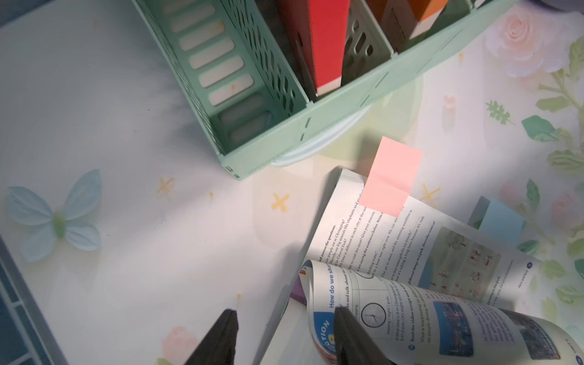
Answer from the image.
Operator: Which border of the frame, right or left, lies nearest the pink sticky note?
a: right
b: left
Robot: a
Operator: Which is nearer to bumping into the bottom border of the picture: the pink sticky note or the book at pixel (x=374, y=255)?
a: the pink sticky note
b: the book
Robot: b
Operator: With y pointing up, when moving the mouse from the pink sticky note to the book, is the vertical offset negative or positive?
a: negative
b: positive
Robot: a
